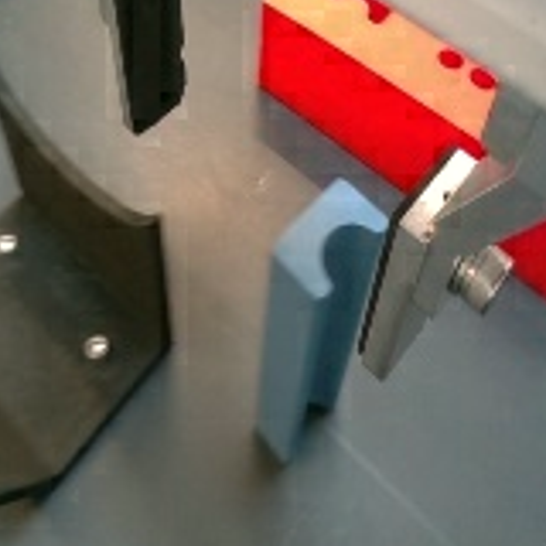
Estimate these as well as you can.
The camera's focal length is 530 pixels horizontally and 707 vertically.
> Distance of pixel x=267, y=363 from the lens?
21.7 centimetres or so.
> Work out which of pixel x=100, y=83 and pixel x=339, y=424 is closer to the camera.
Pixel x=339, y=424 is the nearer one.
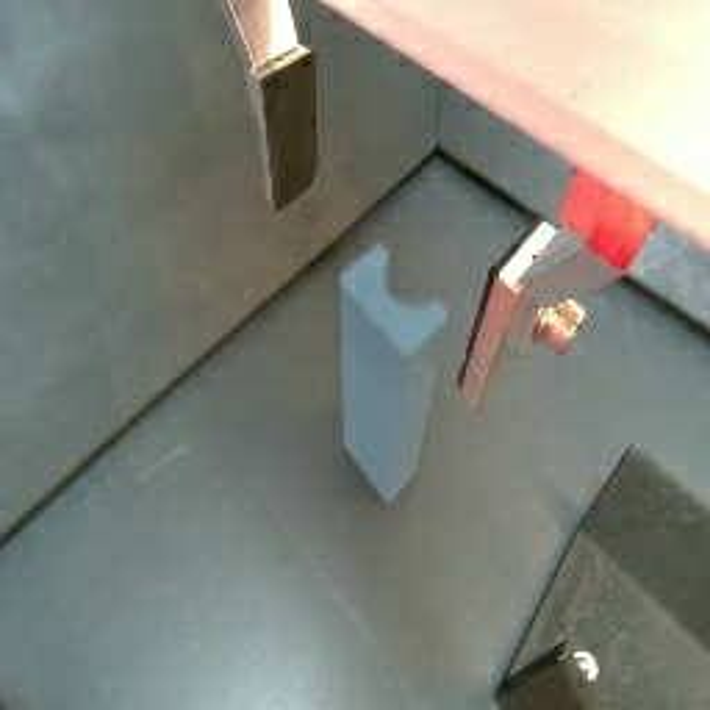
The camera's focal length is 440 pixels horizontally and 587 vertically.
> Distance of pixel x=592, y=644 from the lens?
19.5 centimetres or so.
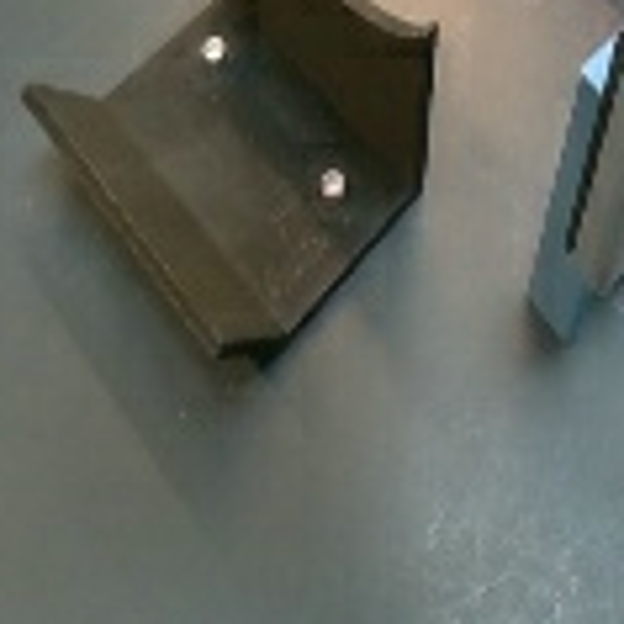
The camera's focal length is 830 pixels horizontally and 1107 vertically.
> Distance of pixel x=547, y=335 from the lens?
31.4 centimetres or so.
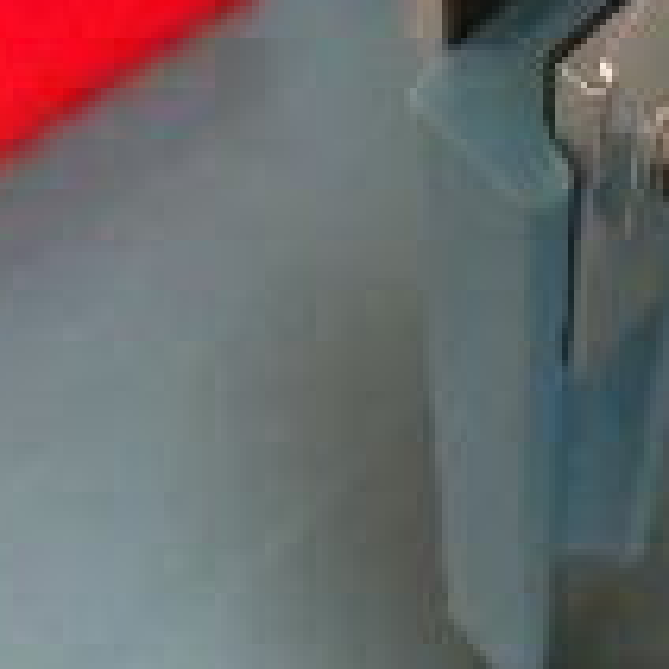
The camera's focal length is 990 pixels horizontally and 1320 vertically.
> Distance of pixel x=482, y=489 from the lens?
16.4 centimetres or so.
